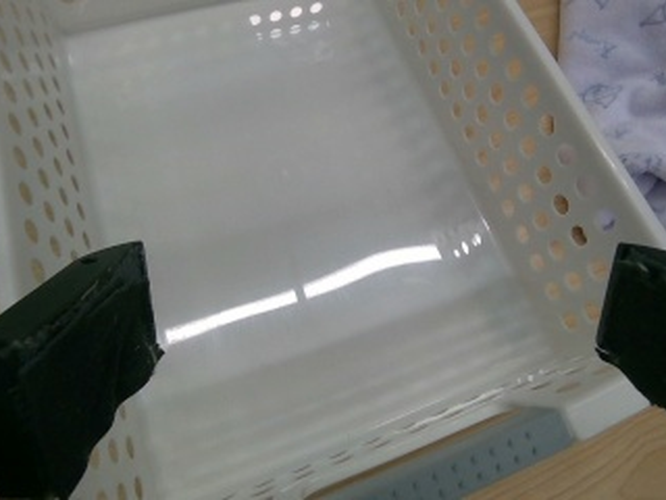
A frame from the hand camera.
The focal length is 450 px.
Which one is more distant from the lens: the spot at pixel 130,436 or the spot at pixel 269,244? The spot at pixel 269,244
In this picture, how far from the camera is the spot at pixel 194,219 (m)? 0.23m
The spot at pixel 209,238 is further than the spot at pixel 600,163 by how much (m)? 0.06m
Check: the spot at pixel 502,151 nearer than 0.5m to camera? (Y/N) Y
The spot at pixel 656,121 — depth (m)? 0.23m
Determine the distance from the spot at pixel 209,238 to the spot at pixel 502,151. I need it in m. 0.15m
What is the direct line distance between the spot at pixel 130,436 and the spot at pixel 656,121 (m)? 0.29m
